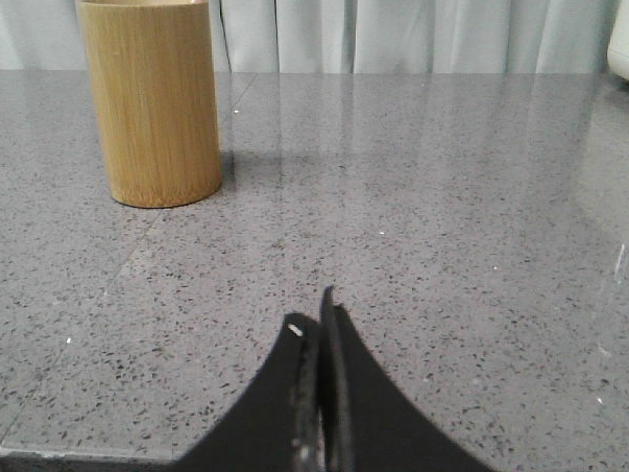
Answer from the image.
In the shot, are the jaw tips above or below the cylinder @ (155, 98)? Below
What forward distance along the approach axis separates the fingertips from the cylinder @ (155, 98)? About 22.6 cm
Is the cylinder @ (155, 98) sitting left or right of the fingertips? Left
